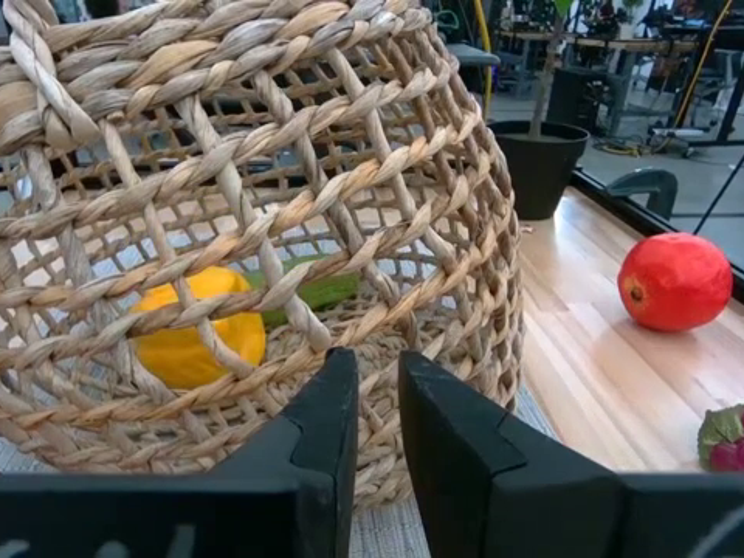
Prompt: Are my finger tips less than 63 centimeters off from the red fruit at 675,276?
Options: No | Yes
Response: Yes

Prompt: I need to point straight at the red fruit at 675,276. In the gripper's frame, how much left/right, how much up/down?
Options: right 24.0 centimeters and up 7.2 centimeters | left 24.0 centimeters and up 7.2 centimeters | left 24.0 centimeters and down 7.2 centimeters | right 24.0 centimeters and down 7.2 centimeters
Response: right 24.0 centimeters and down 7.2 centimeters

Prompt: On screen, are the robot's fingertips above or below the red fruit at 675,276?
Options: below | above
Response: below

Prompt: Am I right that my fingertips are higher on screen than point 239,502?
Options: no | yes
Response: yes

